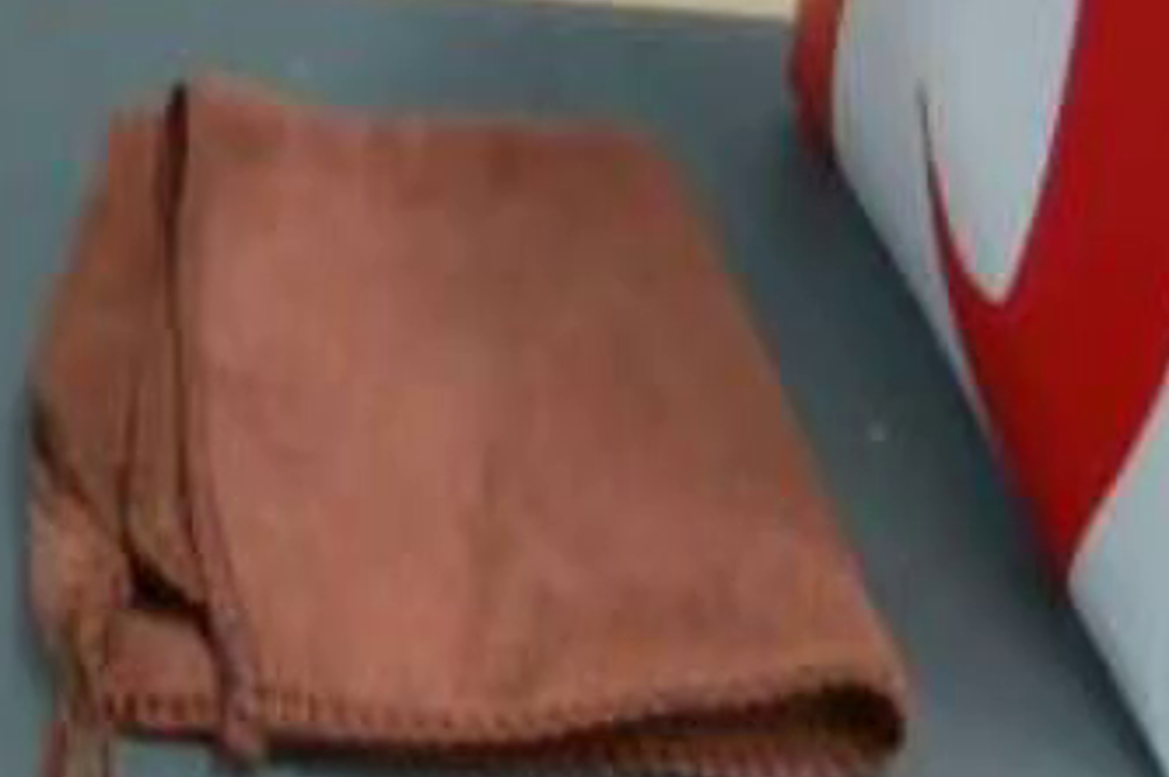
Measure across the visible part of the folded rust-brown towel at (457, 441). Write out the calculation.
Physical span ≈ 16.5 cm
Opposite edges: (24, 497), (791, 399)
Apparent span = √((791 − 24)² + (497 − 399)²) = 773 px
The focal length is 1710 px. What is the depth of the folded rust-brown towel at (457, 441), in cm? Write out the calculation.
Depth = focal length × physical span / apparent span = 1710 × 16.5 / 773 = 36.5 cm
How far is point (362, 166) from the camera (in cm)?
45.7
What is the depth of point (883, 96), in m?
0.41
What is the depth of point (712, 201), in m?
0.49
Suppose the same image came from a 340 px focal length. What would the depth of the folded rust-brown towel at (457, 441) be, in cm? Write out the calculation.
Depth = focal length × physical span / apparent span = 340 × 16.5 / 773 = 7.3 cm
